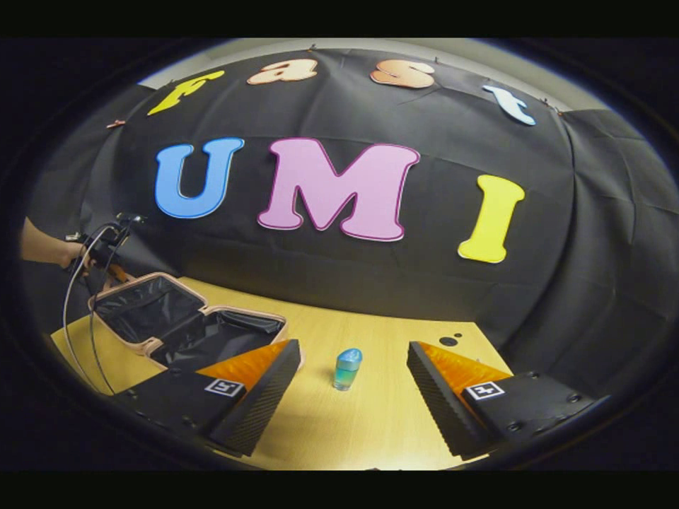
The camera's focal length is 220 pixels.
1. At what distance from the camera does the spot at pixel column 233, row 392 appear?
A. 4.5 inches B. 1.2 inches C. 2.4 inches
C
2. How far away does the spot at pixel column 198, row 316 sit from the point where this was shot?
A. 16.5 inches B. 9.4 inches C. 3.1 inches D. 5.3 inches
A
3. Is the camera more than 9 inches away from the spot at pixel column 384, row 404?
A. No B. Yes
B
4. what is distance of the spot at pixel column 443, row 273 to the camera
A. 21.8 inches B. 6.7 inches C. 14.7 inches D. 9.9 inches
A
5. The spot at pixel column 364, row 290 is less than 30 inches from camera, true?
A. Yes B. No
A
